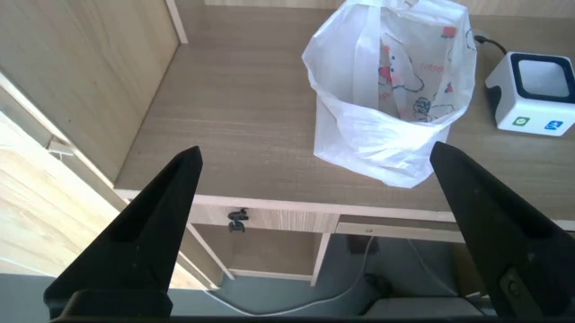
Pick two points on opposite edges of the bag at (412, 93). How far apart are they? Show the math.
Physical span ≈ 19.2 cm
Endpoints: (317, 93), (472, 93)
Span in pixels = 472 - 317 = 155 px
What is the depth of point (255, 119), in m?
0.460
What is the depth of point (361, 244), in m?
1.042
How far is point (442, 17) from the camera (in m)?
0.455
